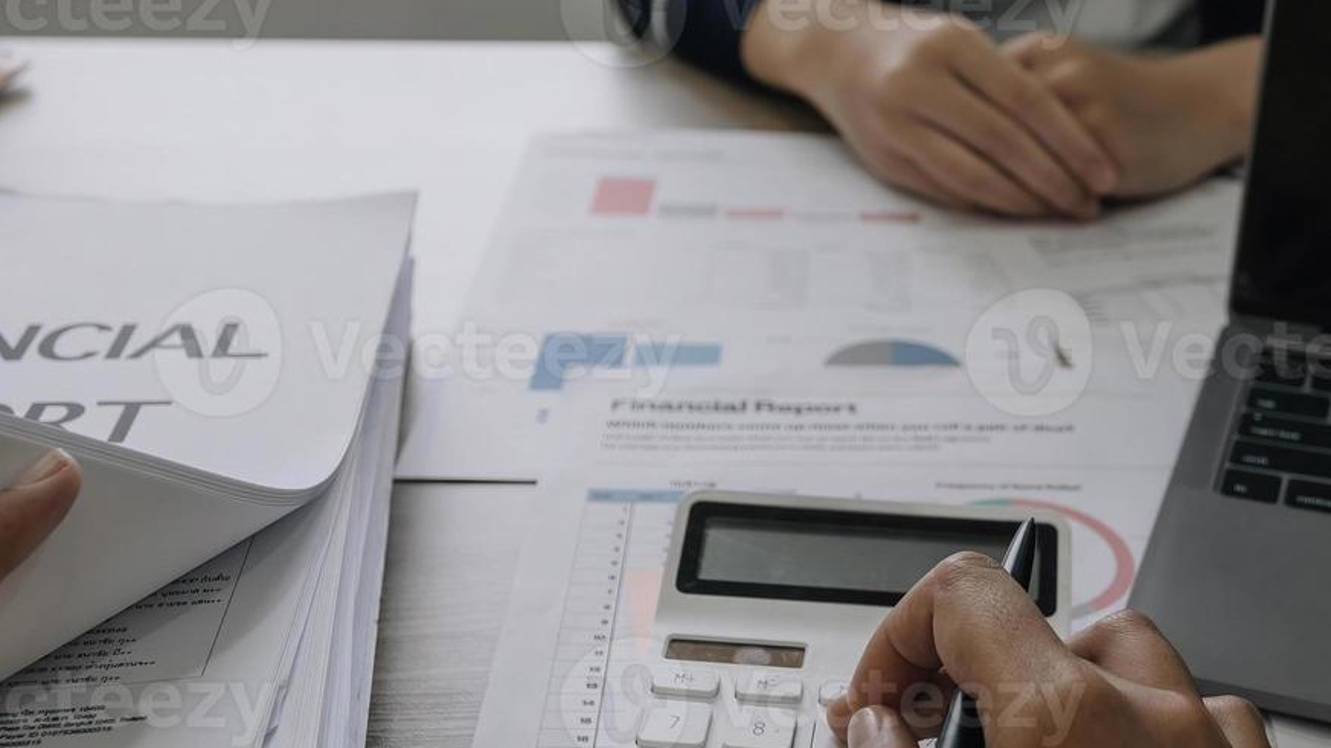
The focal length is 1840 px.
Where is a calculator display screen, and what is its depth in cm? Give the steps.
Pixel: (837, 553)
Opposite edges: (680, 553), (1052, 550)
Apparent span = sqrt((1052 - 680)^2 + (553 - 550)^2) = 372 px
Physical span ≈ 11.8 cm
Depth = focal length * physical span / apparent span = 1840 * 11.8 / 372 = 58.4 cm
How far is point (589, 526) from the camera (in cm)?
62.3
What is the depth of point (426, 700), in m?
0.552
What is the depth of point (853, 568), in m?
0.578
